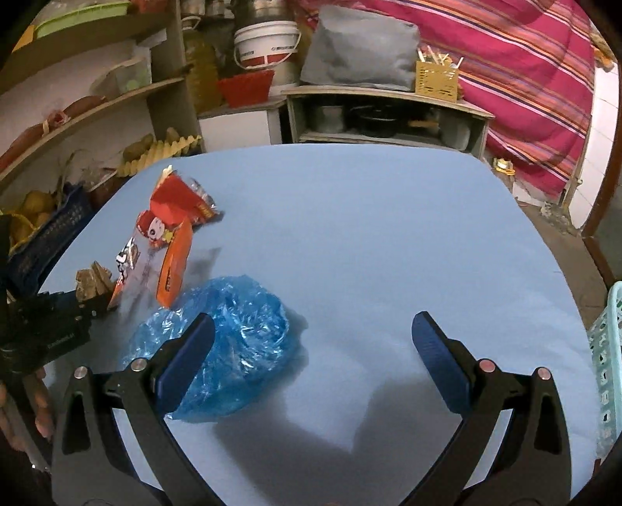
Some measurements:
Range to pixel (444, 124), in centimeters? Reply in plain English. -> It's 74.7 centimetres away.
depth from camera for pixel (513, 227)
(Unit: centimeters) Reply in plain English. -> About 21.0 centimetres.
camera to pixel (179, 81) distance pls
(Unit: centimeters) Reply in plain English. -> Roughly 63.1 centimetres.
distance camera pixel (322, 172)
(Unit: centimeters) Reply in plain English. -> I'd estimate 31.2 centimetres.
